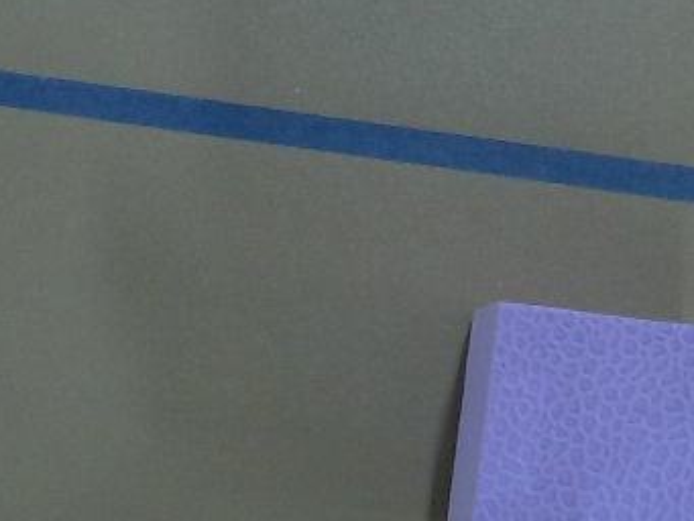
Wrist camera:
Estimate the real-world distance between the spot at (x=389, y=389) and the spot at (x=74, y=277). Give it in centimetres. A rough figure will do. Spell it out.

Nine centimetres

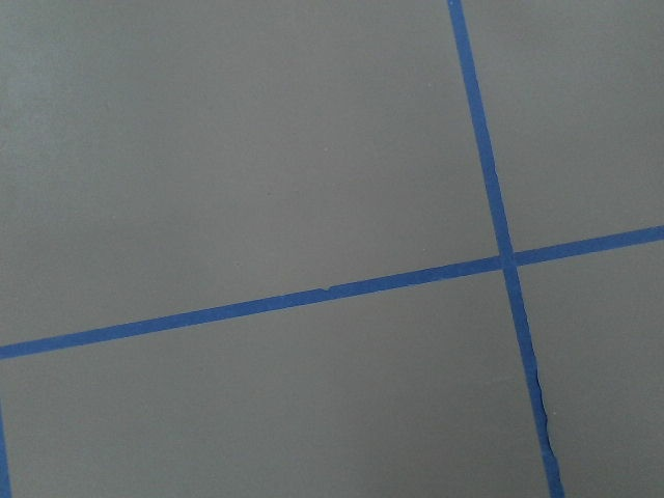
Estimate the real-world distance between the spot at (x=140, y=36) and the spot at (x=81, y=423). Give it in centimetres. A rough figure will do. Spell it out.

Thirty-one centimetres

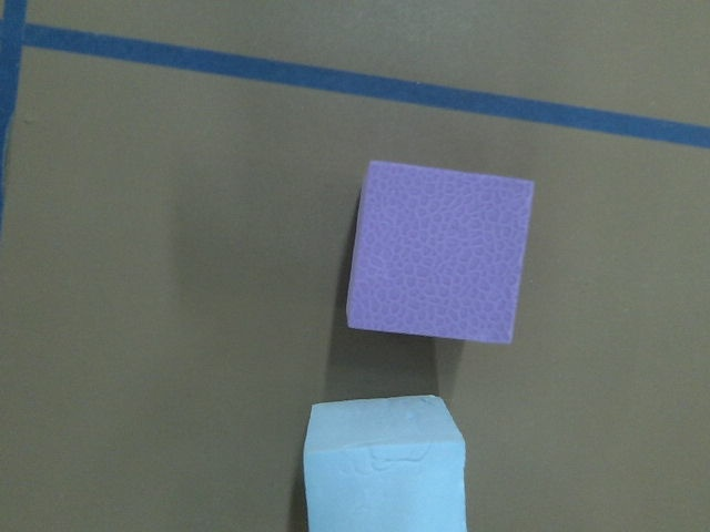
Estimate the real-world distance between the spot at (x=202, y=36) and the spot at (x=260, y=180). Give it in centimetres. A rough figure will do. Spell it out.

Seven centimetres

